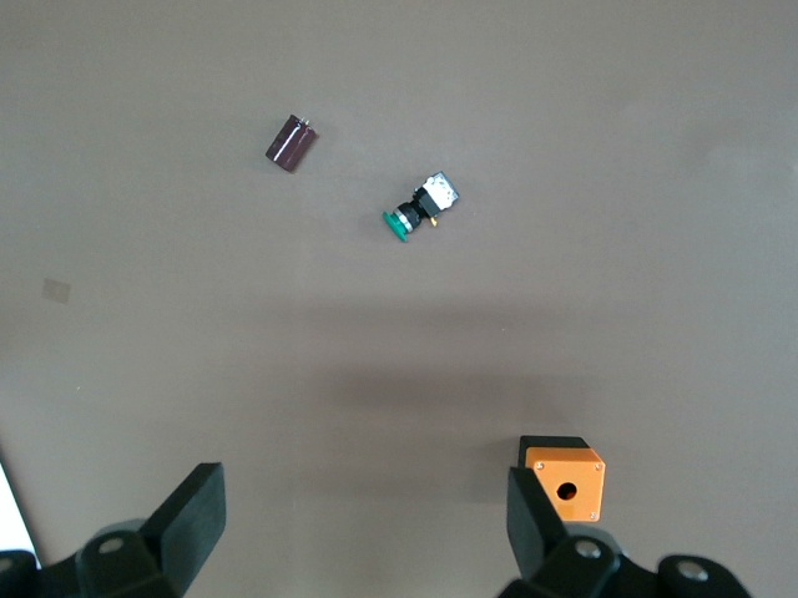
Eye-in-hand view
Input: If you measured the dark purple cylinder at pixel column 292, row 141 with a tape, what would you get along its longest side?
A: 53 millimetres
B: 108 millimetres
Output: A
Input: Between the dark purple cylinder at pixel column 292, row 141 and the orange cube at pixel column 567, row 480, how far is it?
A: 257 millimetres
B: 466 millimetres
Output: B
